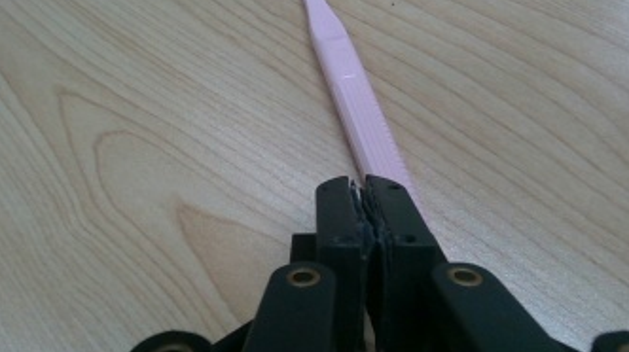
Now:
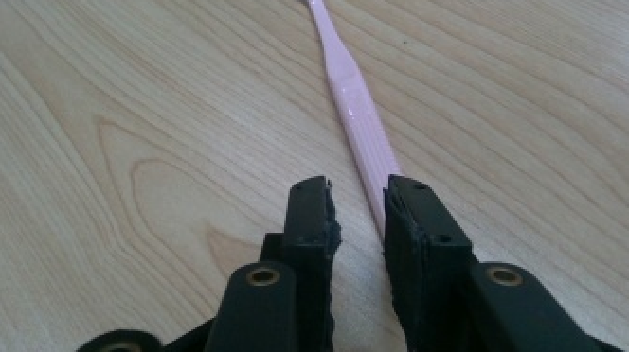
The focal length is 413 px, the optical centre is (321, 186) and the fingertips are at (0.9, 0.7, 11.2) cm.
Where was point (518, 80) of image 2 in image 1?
[514, 41]
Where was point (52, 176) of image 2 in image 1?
[7, 152]
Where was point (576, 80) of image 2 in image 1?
[577, 40]
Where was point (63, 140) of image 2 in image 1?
[20, 113]
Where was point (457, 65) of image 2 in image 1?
[449, 27]
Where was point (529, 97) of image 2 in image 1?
[527, 59]
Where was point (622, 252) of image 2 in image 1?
out of view
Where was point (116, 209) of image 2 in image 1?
[78, 185]
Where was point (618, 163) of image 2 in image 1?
[623, 127]
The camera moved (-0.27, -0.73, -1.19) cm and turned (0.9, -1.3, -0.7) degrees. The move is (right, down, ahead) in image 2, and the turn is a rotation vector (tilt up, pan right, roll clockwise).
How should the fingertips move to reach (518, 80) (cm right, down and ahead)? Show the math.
In image 1: (514, 41)
Lens distortion: small
With the camera's turn undone = (514, 41) rotated by (-0.9, 1.3, 0.7) degrees = (526, 49)
Parallax in y = 49 - 80 = -31 px
Pixels from centre = 49 - 186 = -137 px
Depth = (focal length * move down - pixels from centre * move ahead) / parallax = (413 * (-0.73) - (-137) * (-1.19)) / (-31) = (-301.49 - 163.03) / (-31) = -464.52 / (-31) = 15.0 cm
Right of the camera = (x - centre x) * depth / focal length = (518 - 321) * 15.0 / 413 = 7.2 cm
Down from the camera = (y - centre y) * depth / focal length = (80 - 186) * 15.0 / 413 = -3.8 cm
Offset = (right, down, depth) - fingertips = (7.2, -3.8, 15.0) - (0.9, 0.7, 11.2) = (6.3, -4.5, 3.8) cm
Is that point where the fingertips would close? no
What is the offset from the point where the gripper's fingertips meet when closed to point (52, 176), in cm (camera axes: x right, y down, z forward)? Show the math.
In image 1: (7, 152)
Lens distortion: small
With the camera's turn undone = (7, 152) rotated by (-0.9, 1.3, 0.7) degrees = (22, 155)
Parallax in x = 22 - 52 = -30 px
Pixels from centre = 22 - 321 = -299 px
Depth = (focal length * move right - pixels from centre * move ahead) / parallax = (413 * (-0.27) - (-299) * (-1.19)) / (-30) = (-111.51 - 355.81) / (-30) = -467.32 / (-30) = 15.6 cm
Right of the camera = (x - centre x) * depth / focal length = (52 - 321) * 15.6 / 413 = -10.2 cm
Down from the camera = (y - centre y) * depth / focal length = (176 - 186) * 15.6 / 413 = -0.4 cm
Offset = (right, down, depth) - fingertips = (-10.2, -0.4, 15.6) - (0.9, 0.7, 11.2) = (-11.1, -1.1, 4.4) cm
Is that point where the fingertips would close? no
